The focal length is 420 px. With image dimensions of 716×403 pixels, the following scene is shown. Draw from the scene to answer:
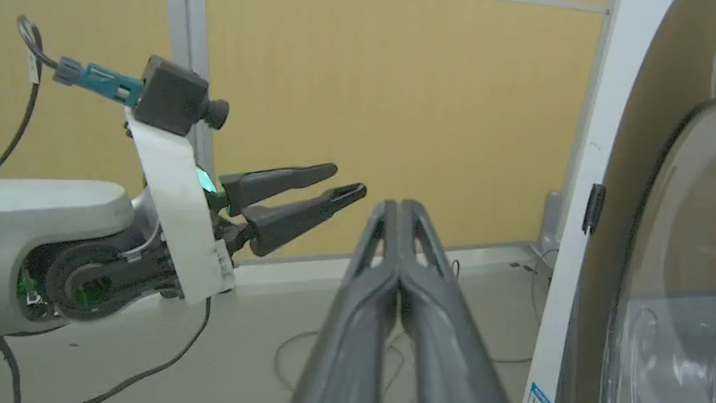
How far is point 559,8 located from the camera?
105.1 centimetres

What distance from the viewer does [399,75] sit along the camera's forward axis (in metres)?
1.014

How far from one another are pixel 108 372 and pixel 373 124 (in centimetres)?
76.1

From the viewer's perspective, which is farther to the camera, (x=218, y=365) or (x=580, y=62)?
(x=580, y=62)

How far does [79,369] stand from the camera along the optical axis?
0.830 metres

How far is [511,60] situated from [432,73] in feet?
0.753

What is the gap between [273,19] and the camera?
90.0cm

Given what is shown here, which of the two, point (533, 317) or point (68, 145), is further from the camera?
point (533, 317)

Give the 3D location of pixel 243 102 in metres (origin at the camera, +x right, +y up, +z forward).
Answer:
(-0.256, 0.222, 0.951)

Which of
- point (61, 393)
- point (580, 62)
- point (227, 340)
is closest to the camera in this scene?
point (61, 393)

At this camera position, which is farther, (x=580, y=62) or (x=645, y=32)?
(x=580, y=62)

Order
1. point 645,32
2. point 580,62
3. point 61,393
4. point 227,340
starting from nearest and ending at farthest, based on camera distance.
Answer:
point 645,32 → point 61,393 → point 227,340 → point 580,62

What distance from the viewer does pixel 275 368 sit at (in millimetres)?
862

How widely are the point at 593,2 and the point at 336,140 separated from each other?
0.791 m

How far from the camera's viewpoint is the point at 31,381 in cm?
79.7

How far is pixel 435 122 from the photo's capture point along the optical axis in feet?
3.572

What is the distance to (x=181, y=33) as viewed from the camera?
2.897 ft

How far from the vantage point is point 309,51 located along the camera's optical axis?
0.943m

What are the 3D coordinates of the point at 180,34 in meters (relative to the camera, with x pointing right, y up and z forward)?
(-0.367, 0.347, 0.883)

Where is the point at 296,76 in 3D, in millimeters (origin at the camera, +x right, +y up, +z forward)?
(-140, 284, 957)

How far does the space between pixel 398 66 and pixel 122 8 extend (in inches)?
23.16

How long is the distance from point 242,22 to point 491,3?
1.951 ft

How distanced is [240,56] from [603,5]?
96.4 centimetres
